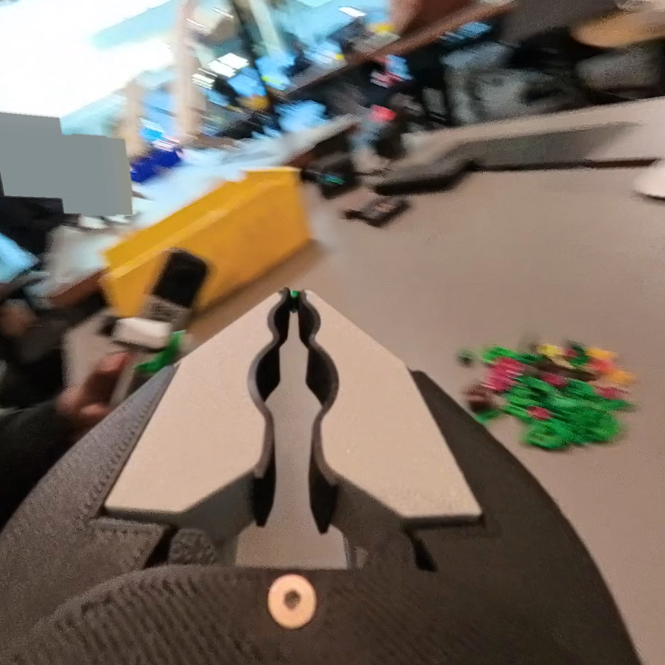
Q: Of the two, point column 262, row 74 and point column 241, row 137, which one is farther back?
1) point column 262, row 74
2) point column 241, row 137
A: 2) point column 241, row 137
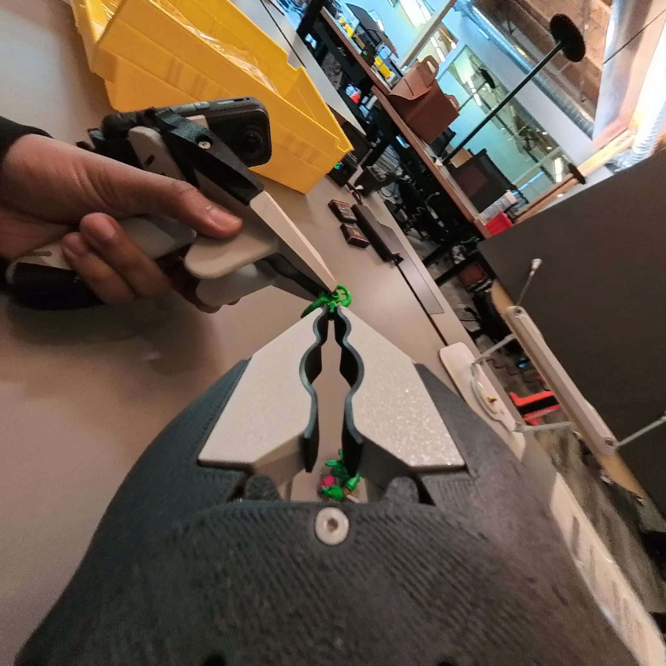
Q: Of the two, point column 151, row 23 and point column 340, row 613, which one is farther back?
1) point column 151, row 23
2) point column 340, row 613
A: 1) point column 151, row 23
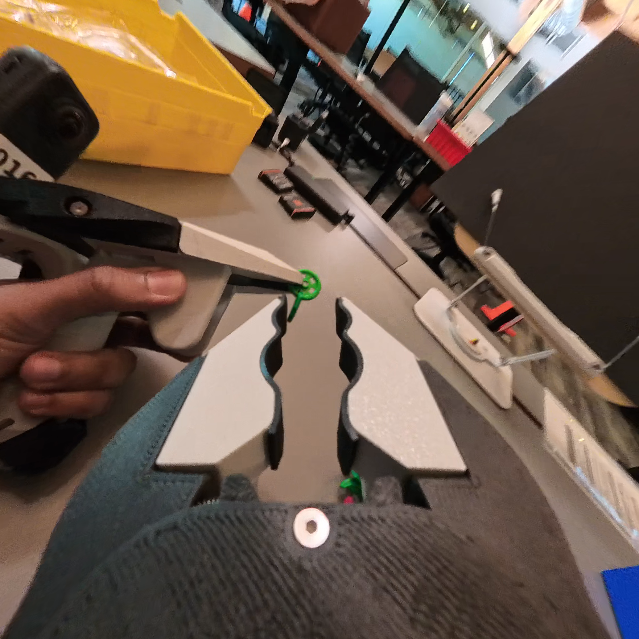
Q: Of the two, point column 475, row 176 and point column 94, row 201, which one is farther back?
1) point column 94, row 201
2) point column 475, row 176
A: 2) point column 475, row 176
